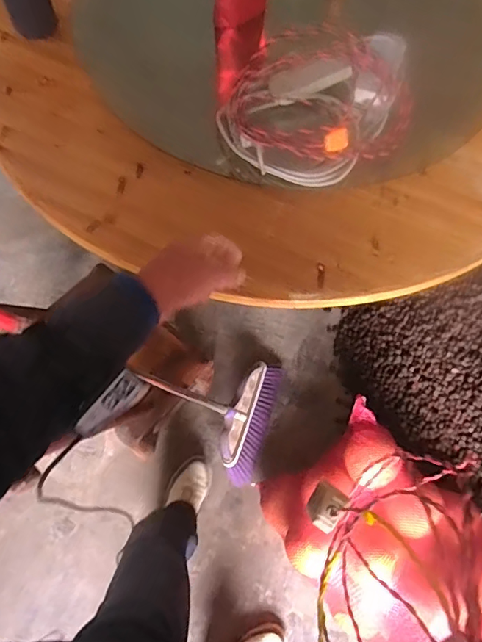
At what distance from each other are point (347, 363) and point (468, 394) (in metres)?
0.364

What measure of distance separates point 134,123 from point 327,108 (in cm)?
78.0

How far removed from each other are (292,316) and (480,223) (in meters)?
0.752

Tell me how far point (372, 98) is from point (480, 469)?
1040 mm

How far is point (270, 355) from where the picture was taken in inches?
61.65

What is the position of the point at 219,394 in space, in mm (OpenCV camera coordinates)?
(-73, 249, 1586)

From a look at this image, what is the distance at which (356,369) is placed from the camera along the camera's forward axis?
152.2cm

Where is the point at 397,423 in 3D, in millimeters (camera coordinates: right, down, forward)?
(472, 310, 1419)

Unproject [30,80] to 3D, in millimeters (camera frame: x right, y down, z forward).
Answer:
(-450, -514, 1003)

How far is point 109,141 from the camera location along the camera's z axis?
0.952 metres

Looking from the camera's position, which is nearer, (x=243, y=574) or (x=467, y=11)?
(x=467, y=11)

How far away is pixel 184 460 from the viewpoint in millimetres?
1390

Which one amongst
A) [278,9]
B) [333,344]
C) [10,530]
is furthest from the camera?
[333,344]

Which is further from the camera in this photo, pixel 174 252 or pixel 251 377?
pixel 251 377

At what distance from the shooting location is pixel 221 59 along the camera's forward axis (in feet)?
3.671

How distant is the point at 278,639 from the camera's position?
1252 millimetres

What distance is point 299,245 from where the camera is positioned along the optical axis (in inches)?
34.29

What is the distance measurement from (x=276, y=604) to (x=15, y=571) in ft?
2.344

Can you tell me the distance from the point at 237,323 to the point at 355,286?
79.4 cm

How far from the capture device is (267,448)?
1.495 metres

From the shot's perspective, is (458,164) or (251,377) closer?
(458,164)

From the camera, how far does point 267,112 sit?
0.920 m

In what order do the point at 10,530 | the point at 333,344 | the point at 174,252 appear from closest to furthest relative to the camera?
the point at 174,252 < the point at 10,530 < the point at 333,344
